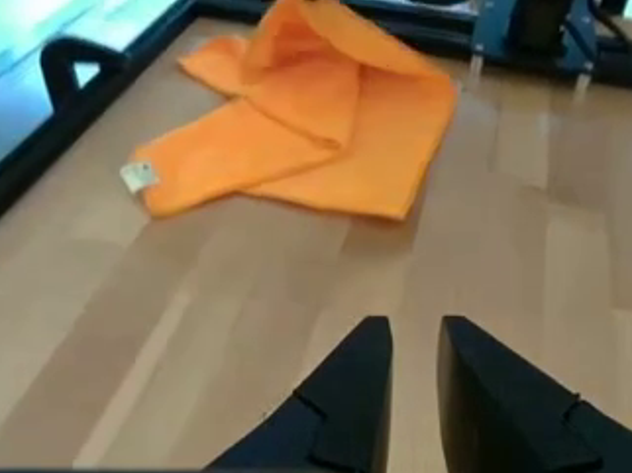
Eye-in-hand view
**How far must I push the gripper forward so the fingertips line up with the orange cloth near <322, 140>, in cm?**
Estimated 42.1cm.

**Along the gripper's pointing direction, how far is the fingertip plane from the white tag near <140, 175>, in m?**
The white tag near <140, 175>: 0.359m.

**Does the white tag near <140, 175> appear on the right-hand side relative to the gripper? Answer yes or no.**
No

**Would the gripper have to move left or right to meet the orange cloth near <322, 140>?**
I'm going with left.

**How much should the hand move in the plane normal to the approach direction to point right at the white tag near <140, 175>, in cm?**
The alignment correction needed for the white tag near <140, 175> in the tool frame is 17.4cm to the left and 6.1cm down.

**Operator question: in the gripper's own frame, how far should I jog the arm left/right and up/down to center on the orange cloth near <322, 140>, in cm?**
The gripper should go 4.3cm to the left and 4.8cm down.

